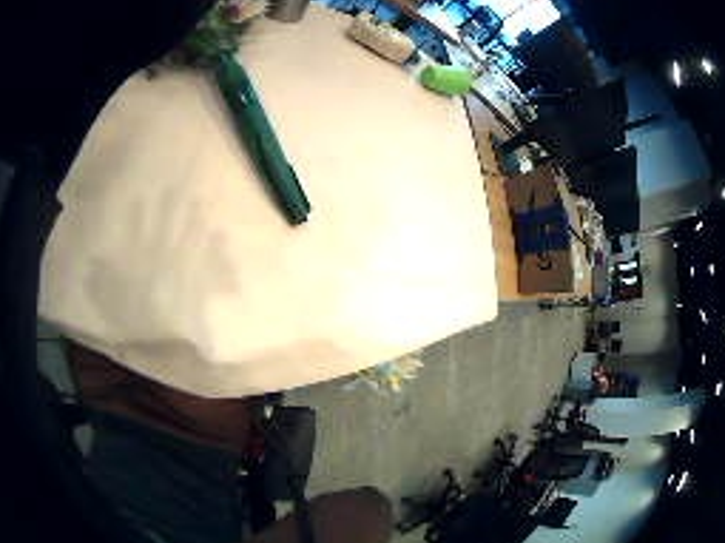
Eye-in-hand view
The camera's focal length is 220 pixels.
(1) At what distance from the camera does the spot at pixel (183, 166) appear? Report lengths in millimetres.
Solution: approx. 190 millimetres
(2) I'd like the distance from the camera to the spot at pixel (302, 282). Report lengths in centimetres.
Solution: approx. 25.6 centimetres
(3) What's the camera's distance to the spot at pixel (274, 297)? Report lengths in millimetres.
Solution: approx. 241 millimetres
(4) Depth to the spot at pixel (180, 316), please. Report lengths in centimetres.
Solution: approx. 19.1 centimetres
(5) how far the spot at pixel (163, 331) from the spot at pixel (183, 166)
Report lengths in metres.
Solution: approx. 0.188 metres
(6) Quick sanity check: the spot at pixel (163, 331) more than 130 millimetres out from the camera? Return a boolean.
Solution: true
